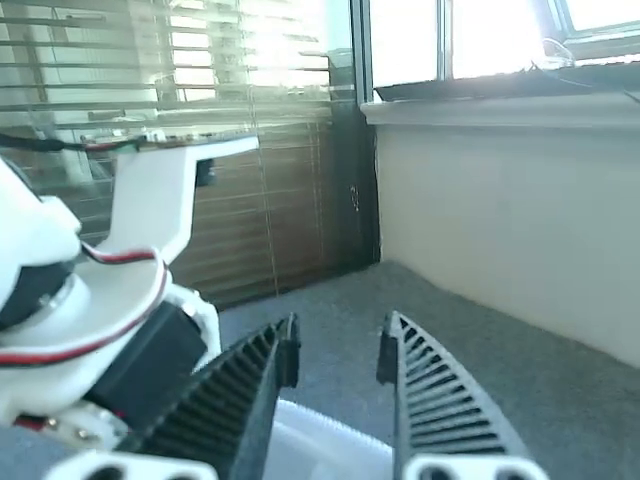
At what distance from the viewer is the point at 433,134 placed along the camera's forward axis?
0.639 meters

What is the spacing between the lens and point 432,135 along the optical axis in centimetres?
64.2

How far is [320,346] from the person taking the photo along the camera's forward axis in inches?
21.55

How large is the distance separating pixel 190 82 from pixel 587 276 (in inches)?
22.68

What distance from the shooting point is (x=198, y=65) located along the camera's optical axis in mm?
659

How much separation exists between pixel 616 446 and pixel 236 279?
1.795ft

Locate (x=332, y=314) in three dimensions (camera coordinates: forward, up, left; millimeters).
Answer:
(626, -103, 0)

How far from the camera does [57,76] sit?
571mm

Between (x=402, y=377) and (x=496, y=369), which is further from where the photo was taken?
(x=496, y=369)

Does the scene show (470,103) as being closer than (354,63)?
Yes

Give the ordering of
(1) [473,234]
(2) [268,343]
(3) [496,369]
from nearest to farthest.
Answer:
(2) [268,343] < (3) [496,369] < (1) [473,234]

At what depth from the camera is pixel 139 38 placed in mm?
614

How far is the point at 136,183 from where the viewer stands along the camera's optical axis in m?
0.171

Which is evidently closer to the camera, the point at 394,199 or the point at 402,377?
the point at 402,377

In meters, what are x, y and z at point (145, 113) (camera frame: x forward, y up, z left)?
(0.633, 0.177, 0.261)

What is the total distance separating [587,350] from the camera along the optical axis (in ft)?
1.614

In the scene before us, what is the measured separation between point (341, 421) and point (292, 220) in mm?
412

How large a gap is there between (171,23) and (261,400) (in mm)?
663

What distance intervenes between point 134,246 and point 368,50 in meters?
0.696

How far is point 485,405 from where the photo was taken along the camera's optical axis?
9.0cm

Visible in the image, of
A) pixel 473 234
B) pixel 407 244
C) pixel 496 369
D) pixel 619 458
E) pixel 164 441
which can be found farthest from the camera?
pixel 407 244

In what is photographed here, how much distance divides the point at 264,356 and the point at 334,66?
73.0 cm

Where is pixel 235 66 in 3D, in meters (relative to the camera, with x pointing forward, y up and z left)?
(0.686, 0.264, 0.147)
